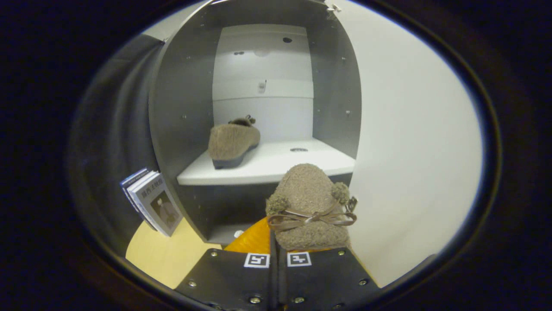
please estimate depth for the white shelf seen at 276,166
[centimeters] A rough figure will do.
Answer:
24 centimeters
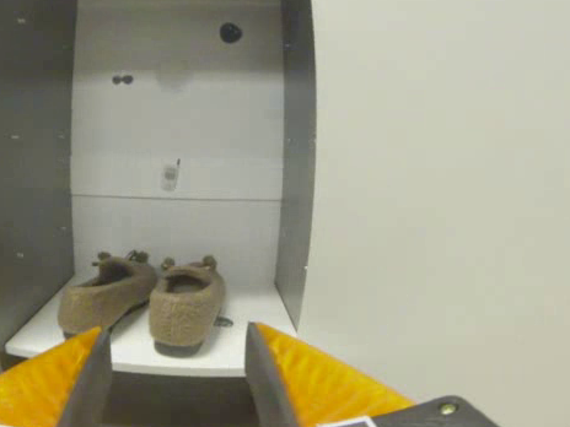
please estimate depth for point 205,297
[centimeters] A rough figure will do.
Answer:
43 centimeters
